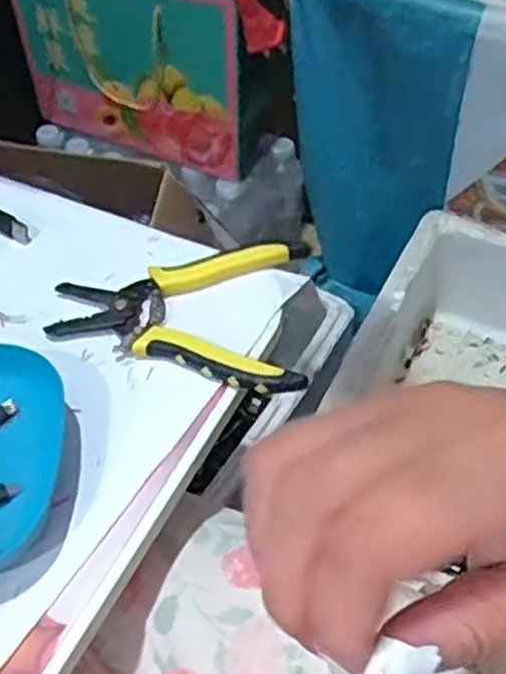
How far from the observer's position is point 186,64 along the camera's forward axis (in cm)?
93.1

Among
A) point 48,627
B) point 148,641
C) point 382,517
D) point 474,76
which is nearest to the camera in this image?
point 382,517

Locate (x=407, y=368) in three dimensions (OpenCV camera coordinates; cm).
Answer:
(18.3, 3.8, 90.6)

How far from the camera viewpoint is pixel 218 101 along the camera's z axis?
3.114 ft

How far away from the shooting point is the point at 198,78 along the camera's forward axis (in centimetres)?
93.9

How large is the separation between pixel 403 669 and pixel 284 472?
0.181 ft

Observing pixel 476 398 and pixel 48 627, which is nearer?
pixel 476 398

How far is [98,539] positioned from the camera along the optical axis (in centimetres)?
38.2

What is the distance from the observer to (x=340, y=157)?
0.872 metres

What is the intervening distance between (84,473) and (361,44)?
520 millimetres

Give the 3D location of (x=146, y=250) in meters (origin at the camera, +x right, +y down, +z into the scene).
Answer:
(-0.071, -0.057, 0.515)

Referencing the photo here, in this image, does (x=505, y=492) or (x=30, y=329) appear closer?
(x=505, y=492)

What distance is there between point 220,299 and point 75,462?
0.469 feet

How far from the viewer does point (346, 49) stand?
2.475 ft

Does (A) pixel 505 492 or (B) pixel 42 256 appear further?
(B) pixel 42 256

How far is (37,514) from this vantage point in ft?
1.260

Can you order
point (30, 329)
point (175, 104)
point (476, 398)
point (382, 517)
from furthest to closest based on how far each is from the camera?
point (175, 104), point (30, 329), point (476, 398), point (382, 517)

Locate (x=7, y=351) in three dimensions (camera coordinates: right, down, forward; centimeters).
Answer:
(-13.7, 0.8, 42.4)

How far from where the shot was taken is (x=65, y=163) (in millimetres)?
809

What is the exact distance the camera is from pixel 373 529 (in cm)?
17.1

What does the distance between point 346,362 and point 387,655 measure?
554mm

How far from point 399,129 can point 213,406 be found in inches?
19.00

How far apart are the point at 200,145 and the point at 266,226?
204 mm
